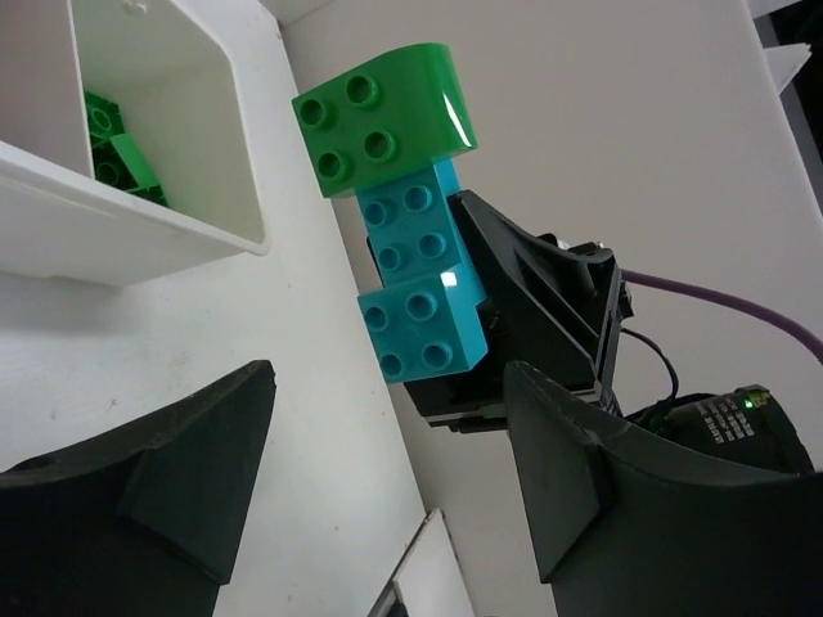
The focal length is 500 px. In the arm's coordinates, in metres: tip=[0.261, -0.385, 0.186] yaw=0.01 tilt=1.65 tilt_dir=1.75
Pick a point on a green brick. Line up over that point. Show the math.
Green brick: pixel (387, 118)
Spot straight below the gripper: left of the picture
Gap right in the picture ≈ -0.054 m, ignoring height (the point only appears right of the landing spot because of the viewpoint)
Gap up in the picture ≈ 0.044 m
Picture right, in the arm's axes = (cos(yaw), sin(yaw)) = (cos(0.01), sin(0.01)) = (1.000, 0.010)
Picture up, in the arm's axes = (-sin(yaw), cos(yaw)) = (-0.010, 1.000)
Move = gap right × picture right + gap up × picture up = -0.054 × (1.000, 0.010) + 0.044 × (-0.010, 1.000) = (-0.054, 0.043) m
New position = tip + move = (0.261, -0.385) + (-0.054, 0.043) = (0.207, -0.342) m
Length of the move = √((-0.054)² + 0.043²) = 0.069 m
Lined up before the move (within 0.02 m)? 0.069 ≥ 0.02, so no
